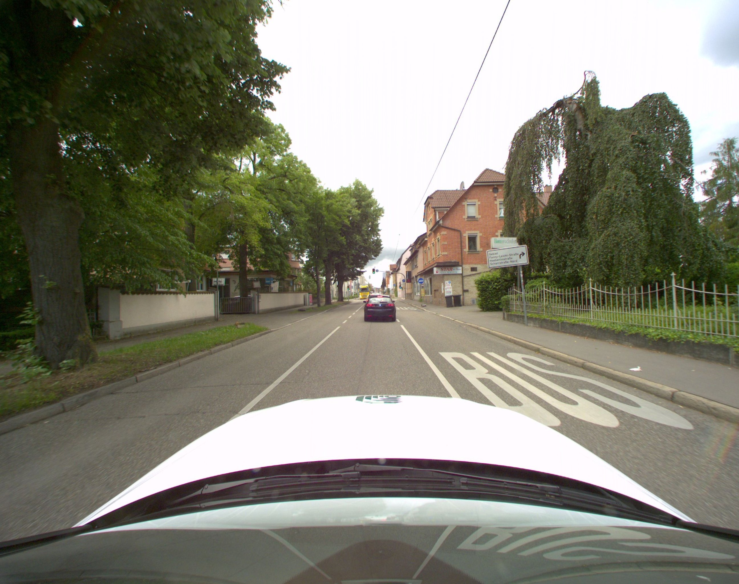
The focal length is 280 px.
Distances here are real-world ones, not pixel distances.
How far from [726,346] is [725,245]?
33.7 feet

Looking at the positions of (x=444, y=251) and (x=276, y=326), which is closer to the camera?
(x=276, y=326)

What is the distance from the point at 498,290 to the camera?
18.0 metres

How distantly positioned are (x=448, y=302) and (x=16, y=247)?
77.2 feet

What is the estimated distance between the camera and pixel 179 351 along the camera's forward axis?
7.06m

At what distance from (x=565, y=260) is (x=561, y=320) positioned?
5476 millimetres

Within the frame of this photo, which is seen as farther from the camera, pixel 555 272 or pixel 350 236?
pixel 350 236

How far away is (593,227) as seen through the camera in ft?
32.9

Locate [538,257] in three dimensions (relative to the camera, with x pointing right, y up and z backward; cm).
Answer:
(887, 178, -1499)

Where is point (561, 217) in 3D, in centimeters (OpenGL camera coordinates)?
(1031, 399, -1528)

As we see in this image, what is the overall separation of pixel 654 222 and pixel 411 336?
954 cm

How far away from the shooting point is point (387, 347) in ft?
25.0

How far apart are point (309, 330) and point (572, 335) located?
950 cm

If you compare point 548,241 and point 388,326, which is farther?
point 548,241

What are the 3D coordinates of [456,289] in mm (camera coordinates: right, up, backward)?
(7423, 77, -25202)

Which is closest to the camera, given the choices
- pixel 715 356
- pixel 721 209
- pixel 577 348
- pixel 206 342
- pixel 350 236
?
pixel 715 356

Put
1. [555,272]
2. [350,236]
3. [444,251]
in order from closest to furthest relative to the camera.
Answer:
[555,272]
[444,251]
[350,236]

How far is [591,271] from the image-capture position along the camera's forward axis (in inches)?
396

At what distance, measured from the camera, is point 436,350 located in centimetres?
731

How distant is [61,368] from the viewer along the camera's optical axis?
4.96m

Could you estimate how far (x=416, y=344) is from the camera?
8162mm

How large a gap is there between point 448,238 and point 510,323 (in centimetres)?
1470

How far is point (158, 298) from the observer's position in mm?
12360
